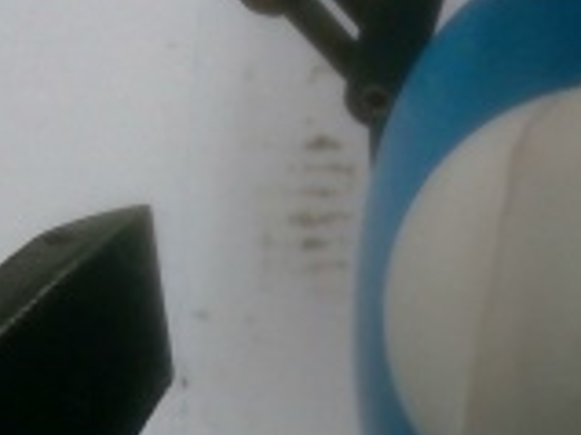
1. How far do you reckon the spot at pixel (x=20, y=82) is from the spot at pixel (x=341, y=195)? Use centimetres. Roughly is fine. Number only.
16
2. What distance separates the spot at pixel (x=520, y=16) from the camera? Use centimetres. Roughly is fine. Number only.
7
3. For the spot at pixel (x=345, y=1) and the spot at pixel (x=341, y=195), which is farther from the camera?
spot at pixel (x=341, y=195)
4. How much is the distance from the spot at pixel (x=261, y=104) to the spot at pixel (x=126, y=422)? Use centimetres. Roughly is fine. Number only.
27
5. How far away from the viewer does the spot at pixel (x=20, y=82) sit? Use centimetres. Roughly is fine. Number only.
40
